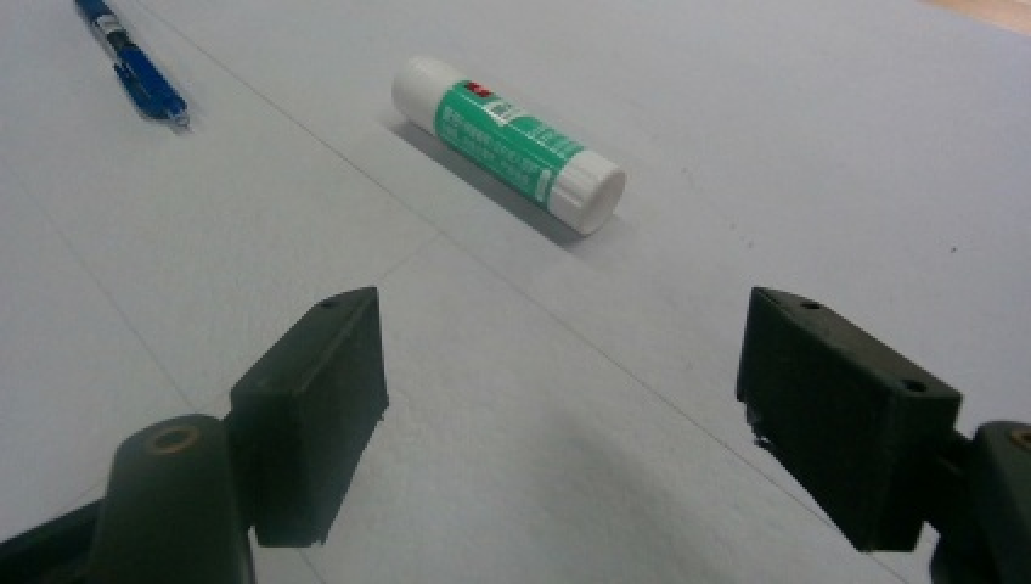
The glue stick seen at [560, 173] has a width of 2.4 centimeters.
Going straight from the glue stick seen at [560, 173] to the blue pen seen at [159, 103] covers 17.1 centimeters.
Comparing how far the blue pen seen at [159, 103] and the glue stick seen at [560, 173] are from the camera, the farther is the blue pen.
